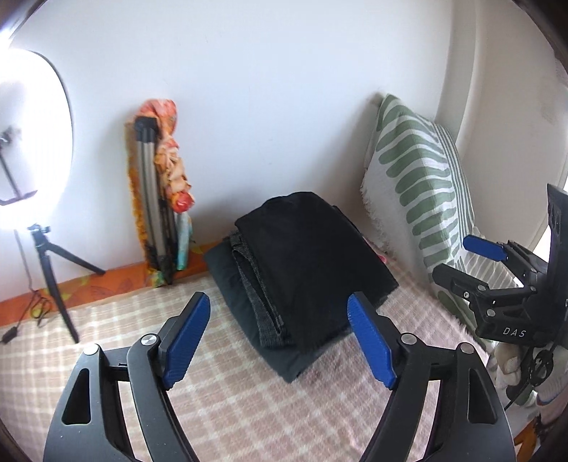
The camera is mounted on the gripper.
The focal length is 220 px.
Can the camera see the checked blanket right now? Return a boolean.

true

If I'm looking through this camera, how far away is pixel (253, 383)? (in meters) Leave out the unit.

0.251

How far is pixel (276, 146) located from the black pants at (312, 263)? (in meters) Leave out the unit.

0.235

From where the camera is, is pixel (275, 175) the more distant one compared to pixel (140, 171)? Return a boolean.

true

